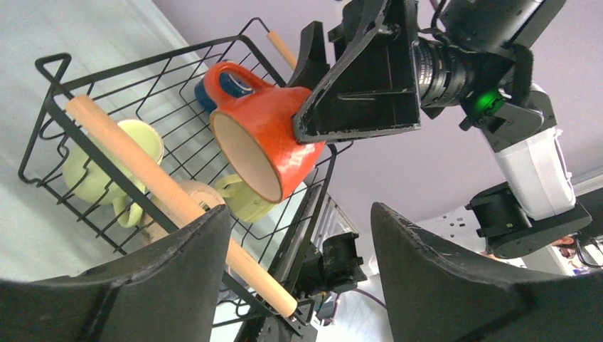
The orange-red cup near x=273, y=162 sits 2.7 centimetres from the gripper's fingertips.
